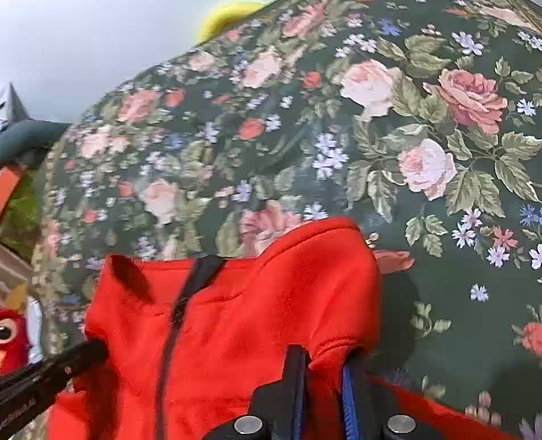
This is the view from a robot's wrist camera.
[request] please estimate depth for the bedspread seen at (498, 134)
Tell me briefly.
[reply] Depth: 187 millimeters.
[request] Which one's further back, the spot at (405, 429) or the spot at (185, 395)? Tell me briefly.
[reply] That would be the spot at (185, 395).
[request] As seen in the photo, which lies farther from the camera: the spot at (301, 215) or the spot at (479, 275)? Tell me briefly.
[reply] The spot at (301, 215) sits farther back.
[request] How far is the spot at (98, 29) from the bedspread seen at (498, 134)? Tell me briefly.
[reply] Estimated: 1350 millimeters.
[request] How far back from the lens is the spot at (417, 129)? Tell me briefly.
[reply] Close to 207 millimeters.
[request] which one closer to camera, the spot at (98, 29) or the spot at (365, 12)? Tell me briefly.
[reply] The spot at (365, 12), I think.
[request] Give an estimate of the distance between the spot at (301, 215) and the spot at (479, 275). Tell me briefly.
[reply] They're about 114 millimeters apart.
